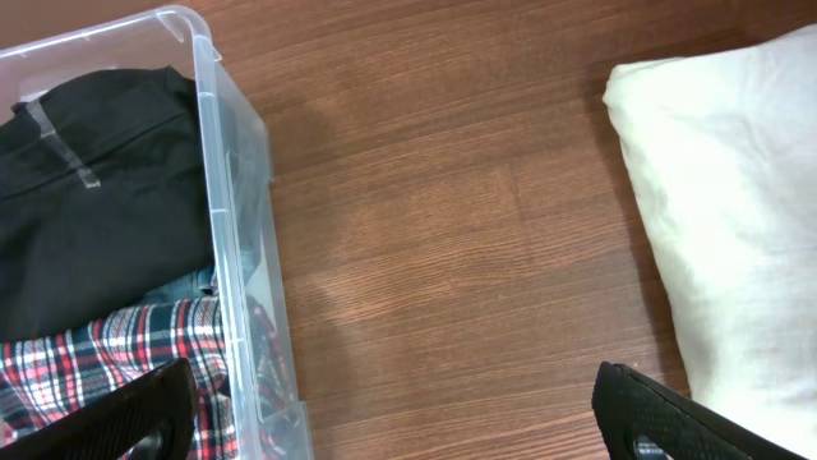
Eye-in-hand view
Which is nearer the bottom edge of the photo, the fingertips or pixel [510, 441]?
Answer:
Pixel [510, 441].
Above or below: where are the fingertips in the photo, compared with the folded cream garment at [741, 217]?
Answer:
Below.
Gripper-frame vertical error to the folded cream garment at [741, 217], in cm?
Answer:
Down 5.2 cm.
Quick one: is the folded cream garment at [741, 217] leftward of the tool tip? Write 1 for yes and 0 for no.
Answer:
0
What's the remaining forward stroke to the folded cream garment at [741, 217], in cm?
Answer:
22.0 cm.
